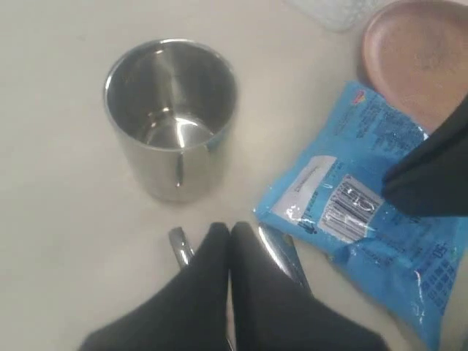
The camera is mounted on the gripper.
the cup located at <171, 91> long side: 3.7 inches
width of the cup located at <171, 91> in scene: 2.4 inches
